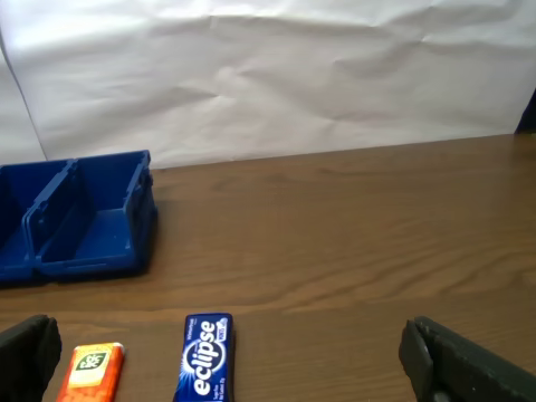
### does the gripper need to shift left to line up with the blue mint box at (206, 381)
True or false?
true

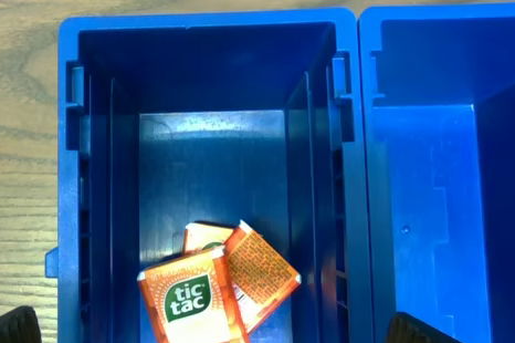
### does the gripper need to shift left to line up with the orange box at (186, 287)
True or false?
true

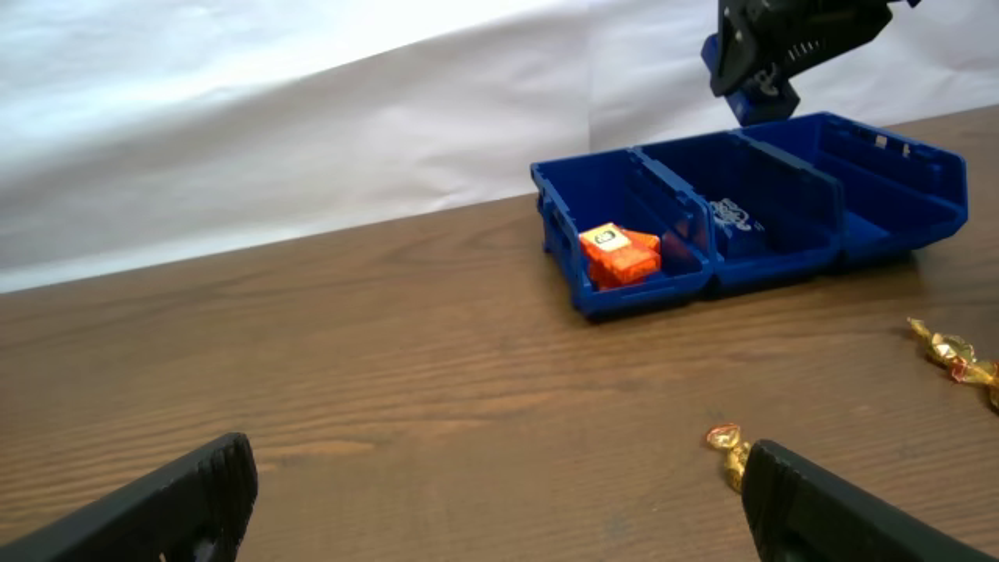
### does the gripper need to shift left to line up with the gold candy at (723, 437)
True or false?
false

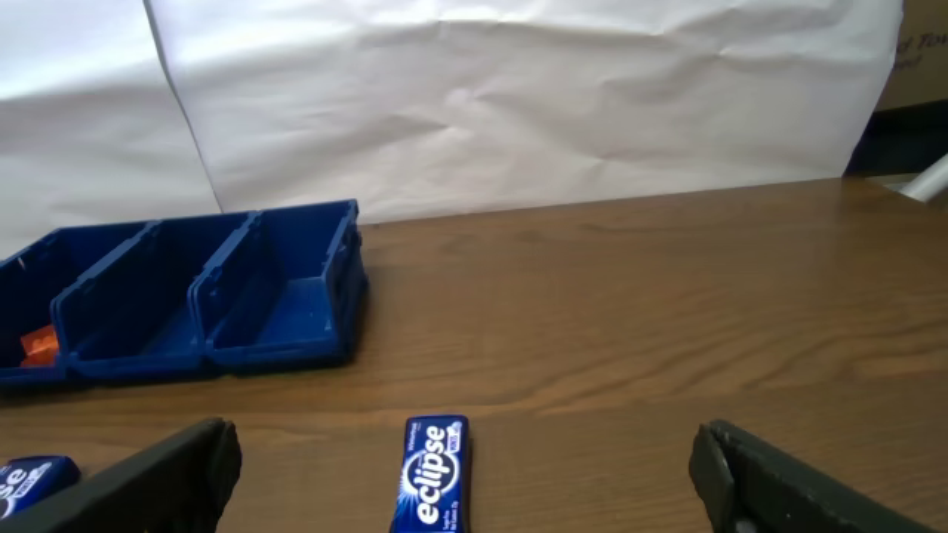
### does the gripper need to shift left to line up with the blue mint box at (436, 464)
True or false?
true

